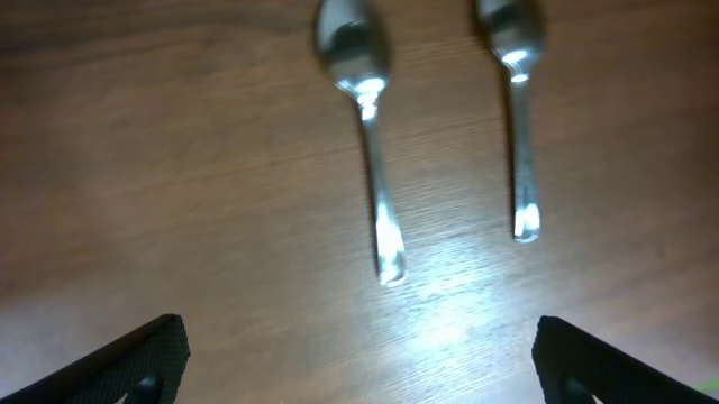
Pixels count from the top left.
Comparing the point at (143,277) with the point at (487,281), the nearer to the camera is the point at (143,277).
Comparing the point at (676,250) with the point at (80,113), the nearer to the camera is the point at (80,113).
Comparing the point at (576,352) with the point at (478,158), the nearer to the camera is the point at (576,352).
